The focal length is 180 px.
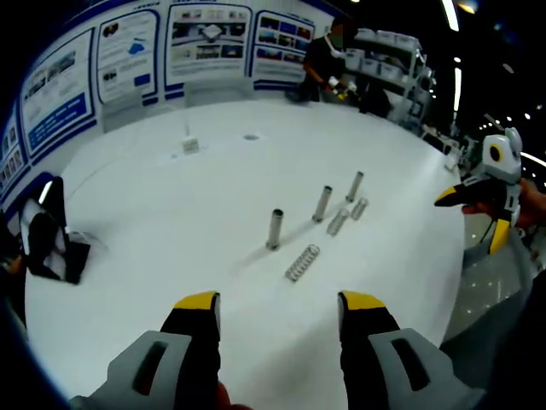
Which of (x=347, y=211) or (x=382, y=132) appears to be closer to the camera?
(x=347, y=211)

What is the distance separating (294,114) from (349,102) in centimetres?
107.4

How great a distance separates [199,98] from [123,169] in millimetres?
683

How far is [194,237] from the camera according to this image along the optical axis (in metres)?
0.214

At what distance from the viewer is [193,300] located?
8.6cm

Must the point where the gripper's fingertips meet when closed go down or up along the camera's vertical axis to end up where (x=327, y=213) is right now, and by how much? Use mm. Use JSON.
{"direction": "up", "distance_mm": 51}

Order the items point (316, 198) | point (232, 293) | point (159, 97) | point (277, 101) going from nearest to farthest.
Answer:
point (232, 293)
point (316, 198)
point (277, 101)
point (159, 97)

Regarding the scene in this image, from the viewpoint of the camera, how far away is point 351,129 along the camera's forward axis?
0.711 meters

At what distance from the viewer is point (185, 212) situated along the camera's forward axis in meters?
0.244

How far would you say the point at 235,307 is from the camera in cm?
16.0

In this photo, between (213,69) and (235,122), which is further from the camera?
(213,69)

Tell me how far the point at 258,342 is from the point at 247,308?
0.123 feet

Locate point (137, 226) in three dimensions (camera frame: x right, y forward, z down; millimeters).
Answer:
(-204, 210, 26)

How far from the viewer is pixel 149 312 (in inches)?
5.27

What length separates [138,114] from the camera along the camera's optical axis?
43.86 inches

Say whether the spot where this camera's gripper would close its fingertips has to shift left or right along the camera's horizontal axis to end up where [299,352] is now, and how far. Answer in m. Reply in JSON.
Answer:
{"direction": "right", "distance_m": 0.018}

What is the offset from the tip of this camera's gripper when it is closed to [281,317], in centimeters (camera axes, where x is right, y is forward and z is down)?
(0.1, 4.2, 4.9)

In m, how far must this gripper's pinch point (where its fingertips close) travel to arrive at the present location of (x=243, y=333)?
0.072

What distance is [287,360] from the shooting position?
0.124m

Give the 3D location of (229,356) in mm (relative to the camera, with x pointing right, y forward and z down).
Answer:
(-42, 121, 134)

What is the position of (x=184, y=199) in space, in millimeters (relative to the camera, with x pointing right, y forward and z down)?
(-146, 264, -16)

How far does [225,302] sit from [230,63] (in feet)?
7.343

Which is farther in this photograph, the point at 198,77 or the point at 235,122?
the point at 198,77

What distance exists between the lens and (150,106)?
4.317ft

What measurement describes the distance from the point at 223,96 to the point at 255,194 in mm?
870

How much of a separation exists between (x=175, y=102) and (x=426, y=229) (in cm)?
217.8

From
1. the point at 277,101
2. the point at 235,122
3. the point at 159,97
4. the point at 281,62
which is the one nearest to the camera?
the point at 235,122
